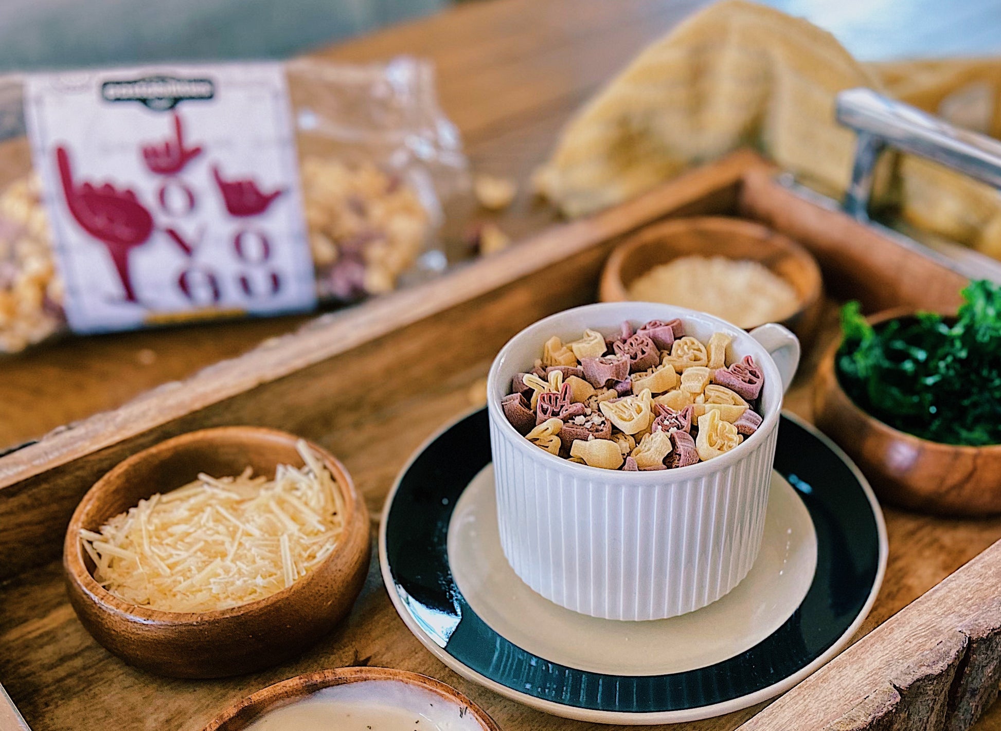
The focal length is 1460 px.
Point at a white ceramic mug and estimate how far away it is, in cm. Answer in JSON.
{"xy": [633, 509], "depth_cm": 45.5}
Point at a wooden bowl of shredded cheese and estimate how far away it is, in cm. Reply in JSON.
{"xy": [216, 552], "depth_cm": 49.9}
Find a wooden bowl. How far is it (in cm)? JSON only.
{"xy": [219, 627], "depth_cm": 46.3}
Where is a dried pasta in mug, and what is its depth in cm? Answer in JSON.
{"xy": [637, 397], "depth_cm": 47.8}
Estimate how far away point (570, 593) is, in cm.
48.4
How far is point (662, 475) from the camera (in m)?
0.45
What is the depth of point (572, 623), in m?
0.49
